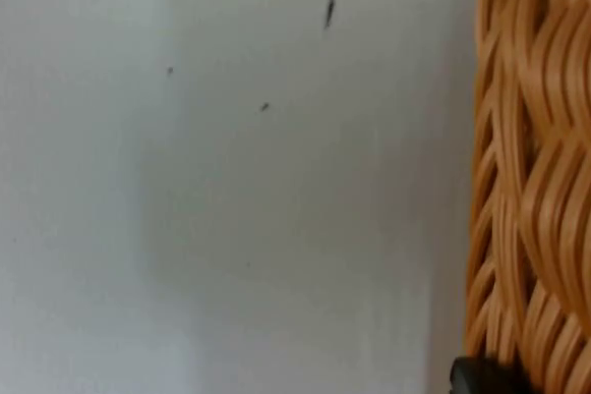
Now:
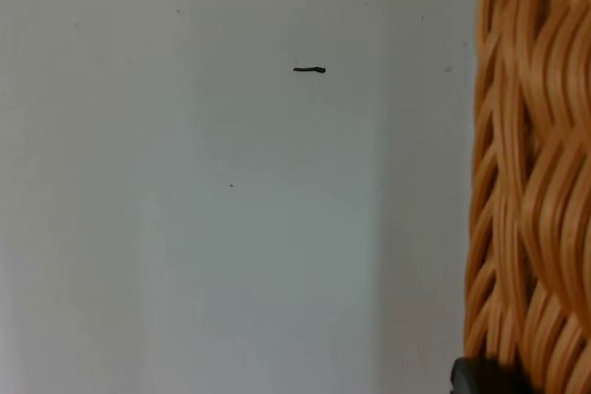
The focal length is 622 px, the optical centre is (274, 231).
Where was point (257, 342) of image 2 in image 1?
out of view
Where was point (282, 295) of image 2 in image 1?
out of view
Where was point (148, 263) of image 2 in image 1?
out of view
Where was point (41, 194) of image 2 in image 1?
out of view
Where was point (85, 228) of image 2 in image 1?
out of view
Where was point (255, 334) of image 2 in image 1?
out of view
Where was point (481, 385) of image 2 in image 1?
on the gripper
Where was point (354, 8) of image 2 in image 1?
out of view
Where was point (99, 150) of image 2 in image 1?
out of view
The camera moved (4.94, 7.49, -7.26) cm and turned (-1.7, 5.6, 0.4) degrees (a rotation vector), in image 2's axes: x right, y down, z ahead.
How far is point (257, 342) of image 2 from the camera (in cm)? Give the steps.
Same point in image 1: out of view, so can't triangulate
Estimated depth: about 27.7 cm
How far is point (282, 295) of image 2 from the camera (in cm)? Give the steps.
Same point in image 1: out of view, so can't triangulate
Estimated depth: about 27.6 cm
